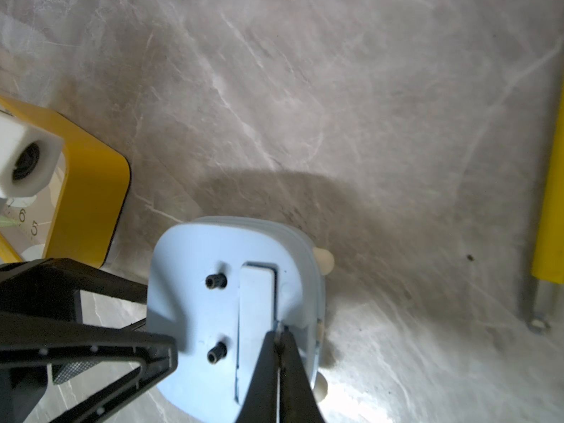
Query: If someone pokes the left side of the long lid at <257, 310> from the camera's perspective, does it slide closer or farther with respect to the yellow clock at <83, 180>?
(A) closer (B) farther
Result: (B)
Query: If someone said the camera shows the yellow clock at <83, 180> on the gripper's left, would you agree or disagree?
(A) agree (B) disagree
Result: (A)
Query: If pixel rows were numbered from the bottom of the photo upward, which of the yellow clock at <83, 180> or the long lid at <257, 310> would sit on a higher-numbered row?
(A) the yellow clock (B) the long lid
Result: (A)
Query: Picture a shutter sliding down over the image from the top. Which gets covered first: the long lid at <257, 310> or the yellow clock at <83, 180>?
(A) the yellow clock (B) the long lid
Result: (A)
